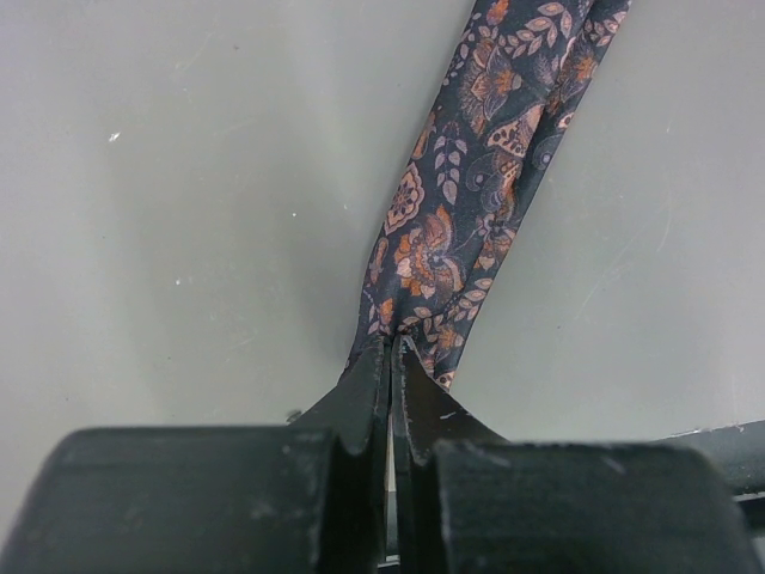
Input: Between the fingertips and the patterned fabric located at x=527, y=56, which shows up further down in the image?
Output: the fingertips
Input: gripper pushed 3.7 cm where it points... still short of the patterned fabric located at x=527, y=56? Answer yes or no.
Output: yes
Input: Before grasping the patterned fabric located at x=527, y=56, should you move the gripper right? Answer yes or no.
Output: yes
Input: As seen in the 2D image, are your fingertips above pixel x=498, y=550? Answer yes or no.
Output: yes
